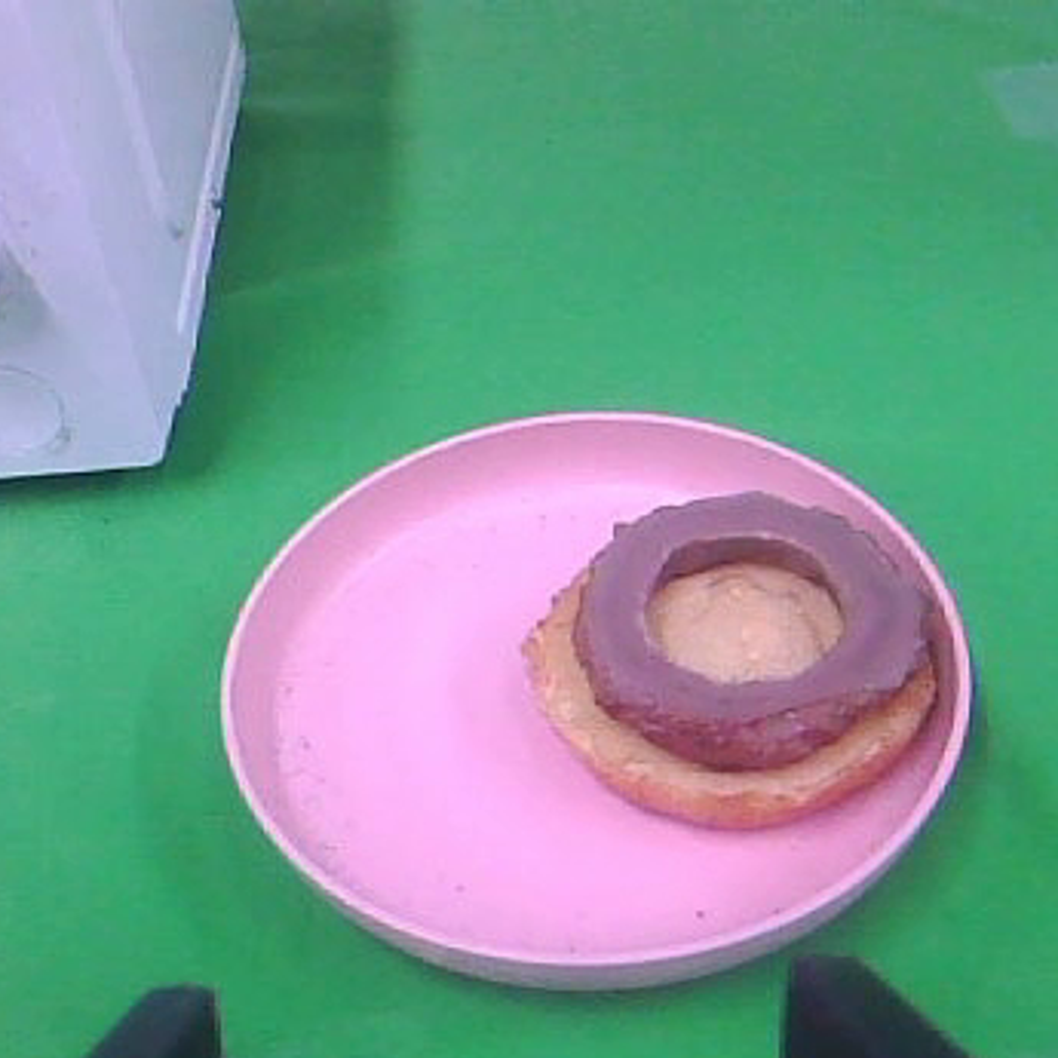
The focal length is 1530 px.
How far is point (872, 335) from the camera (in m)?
0.573
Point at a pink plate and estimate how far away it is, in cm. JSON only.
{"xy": [400, 765], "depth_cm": 45.3}
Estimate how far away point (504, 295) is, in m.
0.606
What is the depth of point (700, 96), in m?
0.688
